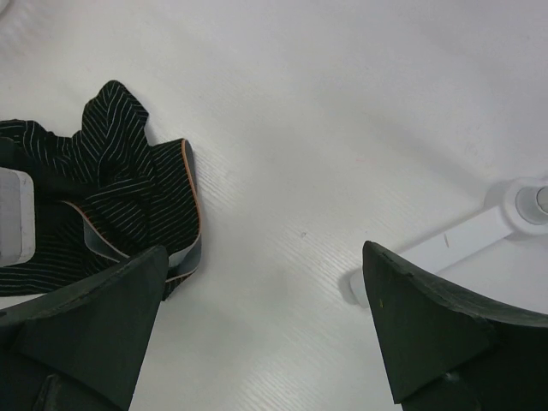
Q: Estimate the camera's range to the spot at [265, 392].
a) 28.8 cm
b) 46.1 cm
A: a
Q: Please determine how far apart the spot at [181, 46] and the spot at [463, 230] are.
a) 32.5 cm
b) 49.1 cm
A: a
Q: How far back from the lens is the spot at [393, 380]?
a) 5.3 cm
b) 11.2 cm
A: b
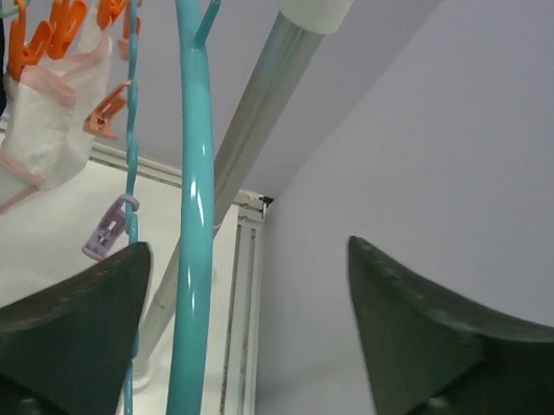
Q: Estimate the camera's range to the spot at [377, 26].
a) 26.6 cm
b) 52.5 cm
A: b
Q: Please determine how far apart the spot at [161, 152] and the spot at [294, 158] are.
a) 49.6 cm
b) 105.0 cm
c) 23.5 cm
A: c
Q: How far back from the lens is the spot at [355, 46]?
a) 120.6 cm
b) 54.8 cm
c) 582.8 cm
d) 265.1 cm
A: b
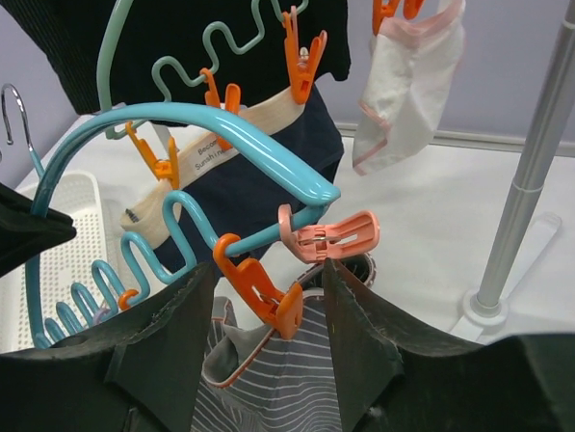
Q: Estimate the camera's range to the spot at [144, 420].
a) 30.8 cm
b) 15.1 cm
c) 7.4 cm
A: c
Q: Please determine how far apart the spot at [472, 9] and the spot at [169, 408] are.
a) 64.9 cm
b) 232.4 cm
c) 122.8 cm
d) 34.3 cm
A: a
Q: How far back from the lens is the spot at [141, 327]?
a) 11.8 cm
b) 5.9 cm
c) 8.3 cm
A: c
